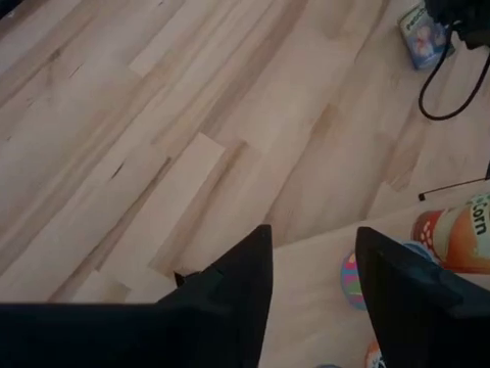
> What's the along-axis gap between the gripper tips and the orange corn can? Measure in millimetres.
148 mm
> To center the gripper on the orange corn can, go left or right?
right
